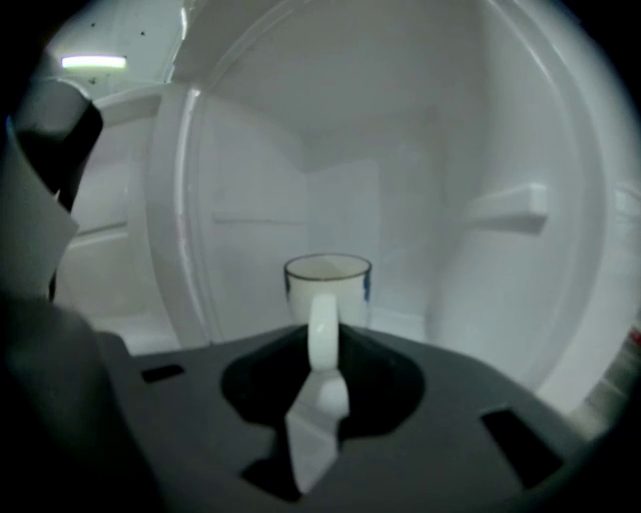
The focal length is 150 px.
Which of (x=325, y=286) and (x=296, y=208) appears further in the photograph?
(x=296, y=208)

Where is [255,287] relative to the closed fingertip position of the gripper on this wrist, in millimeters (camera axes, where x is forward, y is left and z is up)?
(73, 78, 10)

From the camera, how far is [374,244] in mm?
190

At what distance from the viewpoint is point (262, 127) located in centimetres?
15.8

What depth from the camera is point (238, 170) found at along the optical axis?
148 millimetres

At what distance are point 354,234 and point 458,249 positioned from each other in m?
0.129

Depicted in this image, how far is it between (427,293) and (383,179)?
0.150 metres

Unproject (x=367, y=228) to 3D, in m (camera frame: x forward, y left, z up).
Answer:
(0.191, -0.057, 0.032)

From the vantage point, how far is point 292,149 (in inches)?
7.95

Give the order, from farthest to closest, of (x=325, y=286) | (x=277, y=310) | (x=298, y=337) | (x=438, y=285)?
(x=277, y=310)
(x=438, y=285)
(x=325, y=286)
(x=298, y=337)

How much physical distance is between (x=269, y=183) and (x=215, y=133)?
0.292 ft

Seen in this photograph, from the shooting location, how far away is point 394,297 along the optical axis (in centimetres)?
18.8

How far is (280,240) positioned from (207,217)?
3.87 inches

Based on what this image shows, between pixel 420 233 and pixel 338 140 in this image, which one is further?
pixel 338 140

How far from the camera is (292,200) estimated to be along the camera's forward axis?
218mm

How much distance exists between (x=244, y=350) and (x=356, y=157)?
225 millimetres

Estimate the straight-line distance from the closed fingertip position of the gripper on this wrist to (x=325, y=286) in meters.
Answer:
0.030

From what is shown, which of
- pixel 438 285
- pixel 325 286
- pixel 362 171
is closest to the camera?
pixel 325 286

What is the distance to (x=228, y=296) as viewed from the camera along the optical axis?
6.00 inches

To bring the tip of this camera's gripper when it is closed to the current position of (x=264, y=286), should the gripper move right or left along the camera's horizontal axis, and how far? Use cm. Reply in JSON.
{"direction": "left", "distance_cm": 7.0}

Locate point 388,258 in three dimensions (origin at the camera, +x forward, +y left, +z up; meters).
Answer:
(0.183, -0.083, -0.006)

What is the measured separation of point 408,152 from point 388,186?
48 millimetres

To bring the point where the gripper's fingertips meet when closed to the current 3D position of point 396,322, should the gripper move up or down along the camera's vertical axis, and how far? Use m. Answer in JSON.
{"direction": "down", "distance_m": 0.041}

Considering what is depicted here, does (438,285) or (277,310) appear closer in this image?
(438,285)

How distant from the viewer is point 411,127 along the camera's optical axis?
0.133m

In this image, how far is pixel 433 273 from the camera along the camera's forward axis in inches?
6.14

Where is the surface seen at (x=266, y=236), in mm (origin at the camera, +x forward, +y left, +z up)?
(188, 73, 21)
